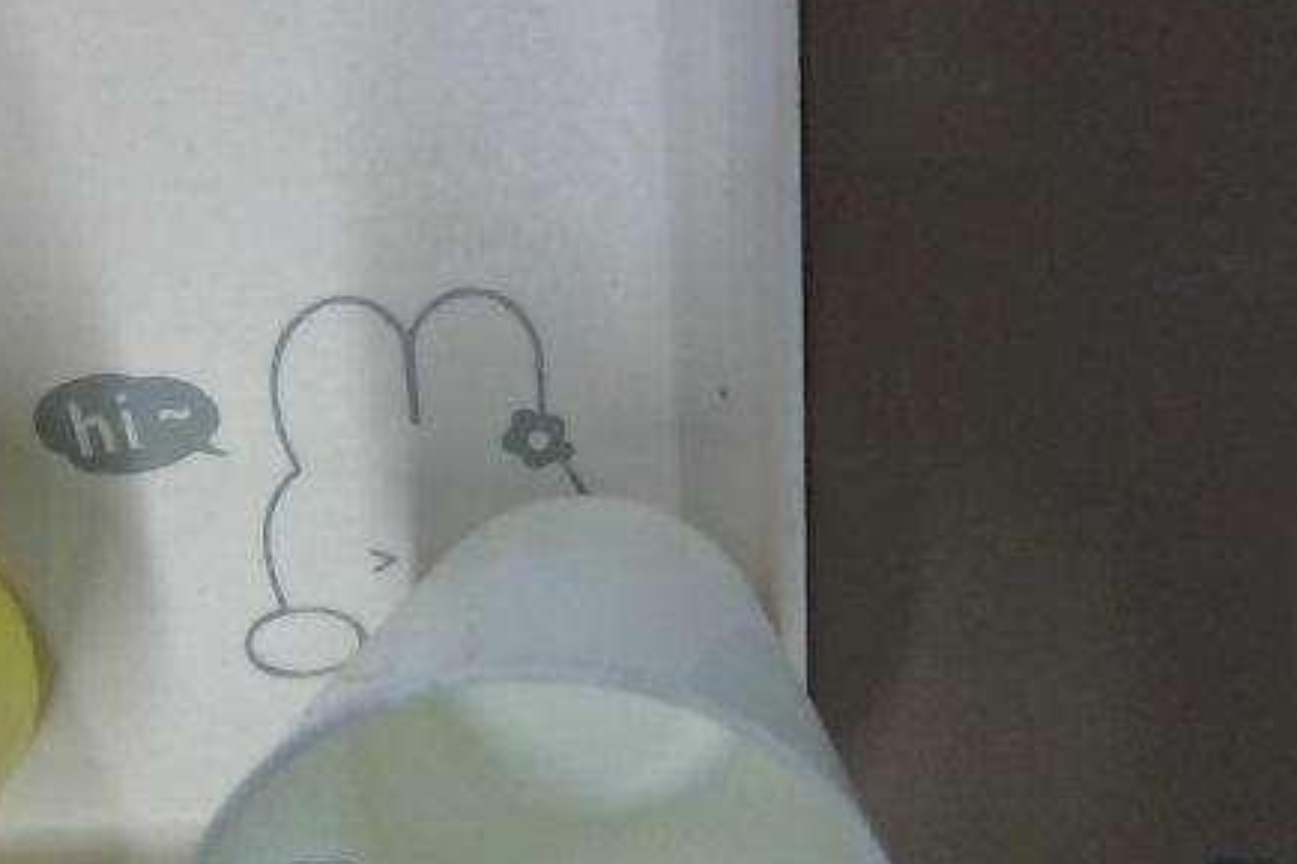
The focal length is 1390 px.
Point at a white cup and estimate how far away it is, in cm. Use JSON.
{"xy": [575, 823], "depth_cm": 22.9}
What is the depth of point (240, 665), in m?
0.22
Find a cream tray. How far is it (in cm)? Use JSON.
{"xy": [557, 34], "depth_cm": 19.8}
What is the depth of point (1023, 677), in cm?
22.7
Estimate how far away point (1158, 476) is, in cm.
21.7
